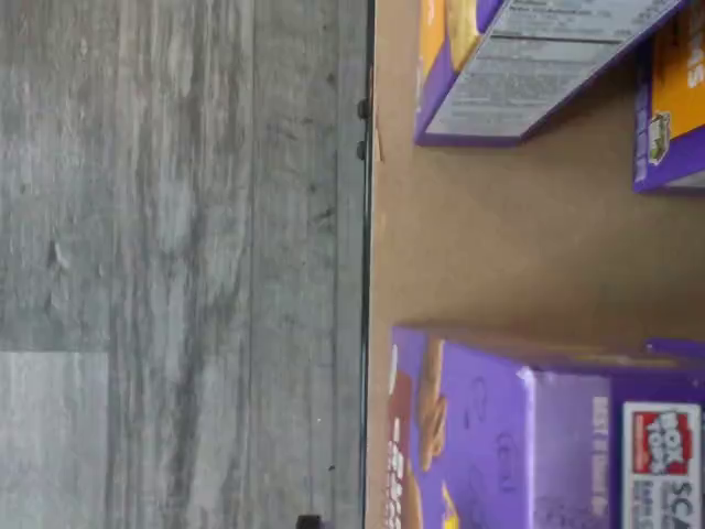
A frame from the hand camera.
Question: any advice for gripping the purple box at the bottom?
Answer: Grip it gently by its flat sides so the thin cardboard doesn't get crushed.

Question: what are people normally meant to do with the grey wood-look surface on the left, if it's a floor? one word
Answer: Walk

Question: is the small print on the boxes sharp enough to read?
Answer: No, the image is too soft and low-res to make out the small print.

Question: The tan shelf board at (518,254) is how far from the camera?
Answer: 31.2 cm

